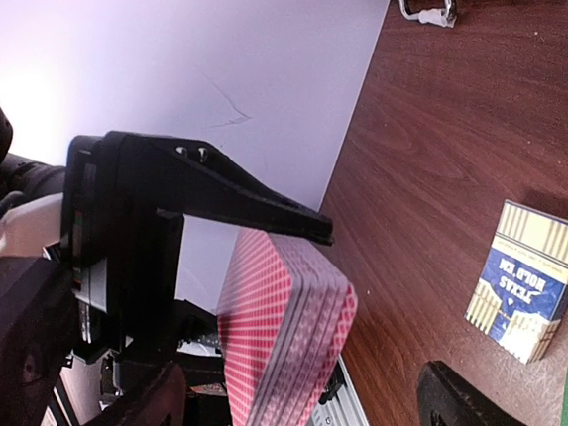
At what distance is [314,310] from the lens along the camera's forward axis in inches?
3.18

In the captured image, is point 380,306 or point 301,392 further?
point 380,306

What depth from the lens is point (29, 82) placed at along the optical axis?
0.41 metres

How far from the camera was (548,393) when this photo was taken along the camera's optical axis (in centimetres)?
14.6

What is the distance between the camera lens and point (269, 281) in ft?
0.32

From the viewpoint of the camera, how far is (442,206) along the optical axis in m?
0.28

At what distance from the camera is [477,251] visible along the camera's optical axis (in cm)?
23.5

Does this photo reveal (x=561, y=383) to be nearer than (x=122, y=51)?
Yes

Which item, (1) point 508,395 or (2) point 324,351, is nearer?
(2) point 324,351

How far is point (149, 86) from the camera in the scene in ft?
1.53

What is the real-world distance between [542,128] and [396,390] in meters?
0.27

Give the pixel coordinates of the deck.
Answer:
(282,337)

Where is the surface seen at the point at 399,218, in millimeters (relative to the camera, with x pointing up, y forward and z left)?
(-6, 342, -123)

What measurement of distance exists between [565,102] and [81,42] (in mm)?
589

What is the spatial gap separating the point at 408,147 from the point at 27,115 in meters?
0.59

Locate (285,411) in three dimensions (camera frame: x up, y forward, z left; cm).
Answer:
(-5.9, 8.8, 0.0)

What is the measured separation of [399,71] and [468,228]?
223 mm

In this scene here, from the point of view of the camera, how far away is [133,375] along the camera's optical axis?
12.1cm
